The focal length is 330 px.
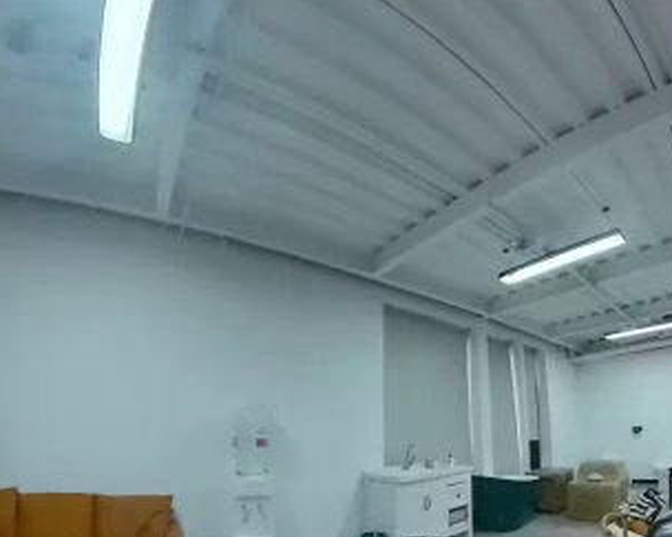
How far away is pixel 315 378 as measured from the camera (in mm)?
2893

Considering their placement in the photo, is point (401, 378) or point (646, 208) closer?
point (646, 208)

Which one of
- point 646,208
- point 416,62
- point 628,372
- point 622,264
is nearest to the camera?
point 416,62

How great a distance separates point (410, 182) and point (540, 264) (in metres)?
1.319

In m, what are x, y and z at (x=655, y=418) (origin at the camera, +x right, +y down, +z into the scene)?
(5.053, 2.113, 3.427)

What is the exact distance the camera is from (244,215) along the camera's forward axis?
3017mm

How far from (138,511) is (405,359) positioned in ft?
9.123

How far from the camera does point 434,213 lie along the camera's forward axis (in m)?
2.768

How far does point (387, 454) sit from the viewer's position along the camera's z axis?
290.3 cm

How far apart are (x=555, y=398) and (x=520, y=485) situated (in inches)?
85.96

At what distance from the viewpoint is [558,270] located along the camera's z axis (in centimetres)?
336.8

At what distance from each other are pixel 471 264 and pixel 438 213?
3.499 ft

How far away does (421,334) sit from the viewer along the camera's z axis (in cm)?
375.2

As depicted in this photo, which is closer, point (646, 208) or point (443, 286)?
point (646, 208)

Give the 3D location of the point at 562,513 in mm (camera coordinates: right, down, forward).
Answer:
(2694, 2915, 2716)

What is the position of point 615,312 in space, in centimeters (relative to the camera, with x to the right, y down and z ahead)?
(405.4, 41.0, 387.2)

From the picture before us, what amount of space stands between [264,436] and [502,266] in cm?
292.9

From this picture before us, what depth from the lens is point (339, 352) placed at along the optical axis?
3125 millimetres

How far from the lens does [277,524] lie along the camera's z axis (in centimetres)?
219.0

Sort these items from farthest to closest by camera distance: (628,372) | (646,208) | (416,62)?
(628,372) → (646,208) → (416,62)

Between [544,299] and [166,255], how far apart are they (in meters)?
3.965

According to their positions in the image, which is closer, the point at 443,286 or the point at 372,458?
the point at 372,458

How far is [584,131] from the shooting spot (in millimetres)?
1723
